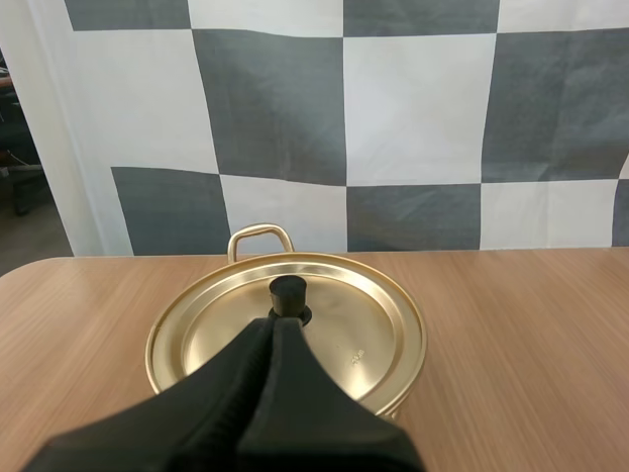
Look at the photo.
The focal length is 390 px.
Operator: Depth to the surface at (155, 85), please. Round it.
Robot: About 0.44 metres from the camera.
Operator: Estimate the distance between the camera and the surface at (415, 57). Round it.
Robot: Approximately 0.41 metres.
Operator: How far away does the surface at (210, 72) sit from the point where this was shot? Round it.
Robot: I'd say 0.42 metres.
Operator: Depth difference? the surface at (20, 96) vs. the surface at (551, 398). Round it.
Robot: 0.17 metres.
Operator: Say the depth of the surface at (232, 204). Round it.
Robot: Around 0.50 metres.
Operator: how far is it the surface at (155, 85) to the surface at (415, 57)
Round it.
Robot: That's roughly 0.29 metres.
